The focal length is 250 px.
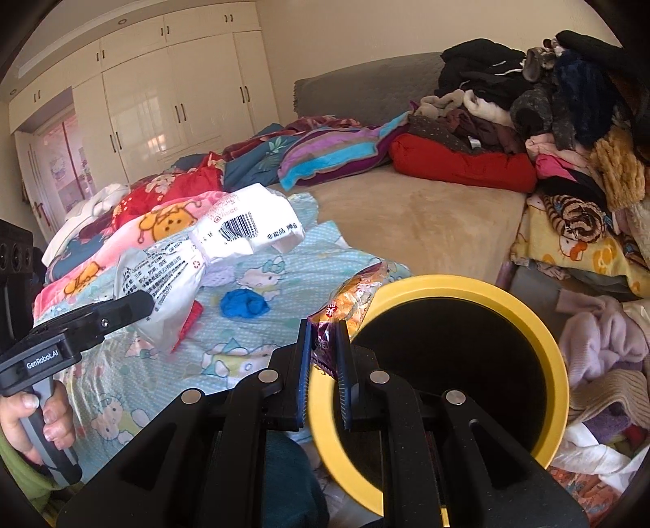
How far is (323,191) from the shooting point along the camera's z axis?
76.2cm

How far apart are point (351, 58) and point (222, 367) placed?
2.260 m

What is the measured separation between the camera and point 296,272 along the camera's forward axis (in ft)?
1.302

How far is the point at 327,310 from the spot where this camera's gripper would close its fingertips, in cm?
1.4

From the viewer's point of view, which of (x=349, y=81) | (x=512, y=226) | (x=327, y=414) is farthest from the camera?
(x=349, y=81)

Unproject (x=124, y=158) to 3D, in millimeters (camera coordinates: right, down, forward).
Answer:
(-2114, -1150, 1833)

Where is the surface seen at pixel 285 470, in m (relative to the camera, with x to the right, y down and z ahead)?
(-0.035, 0.191, 0.174)

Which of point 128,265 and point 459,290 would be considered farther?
point 459,290

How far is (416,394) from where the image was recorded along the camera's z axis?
2.79 inches

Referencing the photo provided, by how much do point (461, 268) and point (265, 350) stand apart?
37.9 cm

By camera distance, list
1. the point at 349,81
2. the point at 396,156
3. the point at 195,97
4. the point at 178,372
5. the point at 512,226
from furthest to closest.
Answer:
the point at 195,97 → the point at 349,81 → the point at 396,156 → the point at 512,226 → the point at 178,372

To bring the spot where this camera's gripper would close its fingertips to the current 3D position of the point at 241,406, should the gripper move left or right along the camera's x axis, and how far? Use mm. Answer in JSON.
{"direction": "left", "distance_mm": 25}

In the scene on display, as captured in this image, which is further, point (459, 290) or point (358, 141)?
point (358, 141)

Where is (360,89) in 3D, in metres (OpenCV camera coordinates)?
(0.269, -1.250, 1.429)

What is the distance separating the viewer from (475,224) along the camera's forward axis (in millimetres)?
475

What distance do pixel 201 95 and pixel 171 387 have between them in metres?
2.992

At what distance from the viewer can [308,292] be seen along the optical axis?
1.164 feet

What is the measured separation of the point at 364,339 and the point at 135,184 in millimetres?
1658

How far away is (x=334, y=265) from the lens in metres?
0.381

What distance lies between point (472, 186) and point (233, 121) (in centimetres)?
277.9

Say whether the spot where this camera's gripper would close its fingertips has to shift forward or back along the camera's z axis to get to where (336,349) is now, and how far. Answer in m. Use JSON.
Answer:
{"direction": "back", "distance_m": 0.020}

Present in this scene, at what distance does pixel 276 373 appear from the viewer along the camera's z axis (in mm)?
79

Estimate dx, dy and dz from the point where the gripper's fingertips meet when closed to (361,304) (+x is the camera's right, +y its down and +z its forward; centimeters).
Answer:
(2.0, -1.6, 0.3)

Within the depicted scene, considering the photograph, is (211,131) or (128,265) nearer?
(128,265)

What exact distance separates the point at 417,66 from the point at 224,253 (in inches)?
63.05

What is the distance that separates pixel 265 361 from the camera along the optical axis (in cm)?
27.0

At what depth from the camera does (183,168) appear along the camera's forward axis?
4.693 ft
